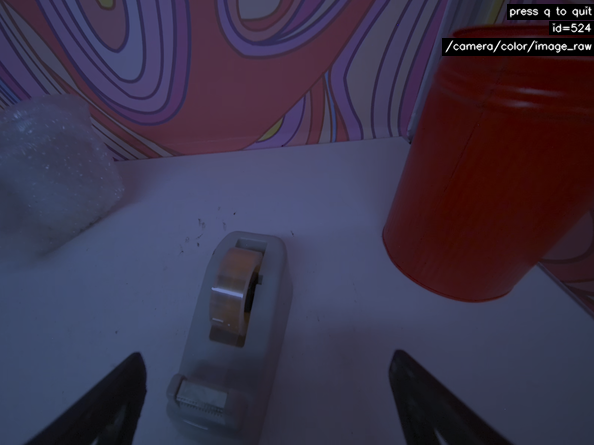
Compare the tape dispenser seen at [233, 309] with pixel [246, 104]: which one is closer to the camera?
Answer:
The tape dispenser seen at [233, 309].
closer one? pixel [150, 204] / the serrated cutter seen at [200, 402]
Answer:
The serrated cutter seen at [200, 402].
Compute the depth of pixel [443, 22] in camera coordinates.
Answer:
Roughly 0.366 m.
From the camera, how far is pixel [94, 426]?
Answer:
Roughly 0.063 m.
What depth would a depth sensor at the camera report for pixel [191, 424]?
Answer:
Roughly 0.125 m.
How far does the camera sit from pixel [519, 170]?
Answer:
Roughly 0.150 m.
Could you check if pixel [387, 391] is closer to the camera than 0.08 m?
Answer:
No.
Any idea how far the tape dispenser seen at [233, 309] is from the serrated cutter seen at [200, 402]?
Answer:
Roughly 0.045 m.
